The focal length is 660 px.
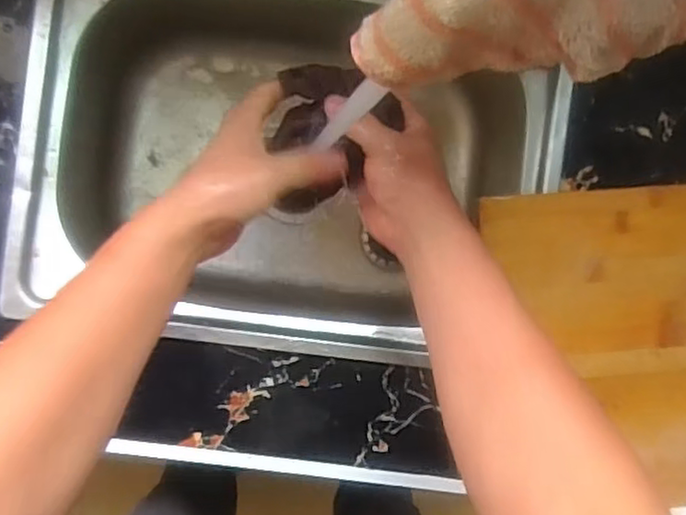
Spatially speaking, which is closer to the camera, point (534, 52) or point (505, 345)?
point (534, 52)

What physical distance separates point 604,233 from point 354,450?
289 millimetres

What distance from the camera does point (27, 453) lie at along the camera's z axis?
0.314 metres

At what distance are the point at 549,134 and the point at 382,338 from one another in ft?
0.773

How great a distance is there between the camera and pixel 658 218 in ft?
1.908

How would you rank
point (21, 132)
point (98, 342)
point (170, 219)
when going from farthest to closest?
point (21, 132) > point (170, 219) > point (98, 342)

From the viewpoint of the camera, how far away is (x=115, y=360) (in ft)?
1.220

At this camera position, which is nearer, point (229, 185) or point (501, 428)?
point (501, 428)

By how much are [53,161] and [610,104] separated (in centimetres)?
48.9

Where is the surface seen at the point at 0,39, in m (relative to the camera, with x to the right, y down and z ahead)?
(-0.282, -0.179, 0.533)

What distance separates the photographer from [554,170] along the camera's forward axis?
1.931 feet

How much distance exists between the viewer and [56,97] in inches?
21.52

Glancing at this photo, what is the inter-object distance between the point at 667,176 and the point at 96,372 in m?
0.514

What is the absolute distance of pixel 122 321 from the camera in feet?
1.224

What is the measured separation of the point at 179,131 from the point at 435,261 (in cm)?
39.5

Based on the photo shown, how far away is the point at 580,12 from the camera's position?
27.5cm

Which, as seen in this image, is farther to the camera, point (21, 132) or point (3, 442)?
point (21, 132)

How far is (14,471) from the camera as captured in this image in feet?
1.005

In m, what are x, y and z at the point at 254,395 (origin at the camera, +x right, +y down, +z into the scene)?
(-0.078, 0.122, 0.577)

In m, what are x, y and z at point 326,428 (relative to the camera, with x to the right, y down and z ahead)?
(-0.015, 0.153, 0.584)

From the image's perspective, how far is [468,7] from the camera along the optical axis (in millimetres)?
281

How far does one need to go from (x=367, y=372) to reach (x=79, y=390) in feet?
0.954

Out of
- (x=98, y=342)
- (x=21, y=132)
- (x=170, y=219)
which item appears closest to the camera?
(x=98, y=342)
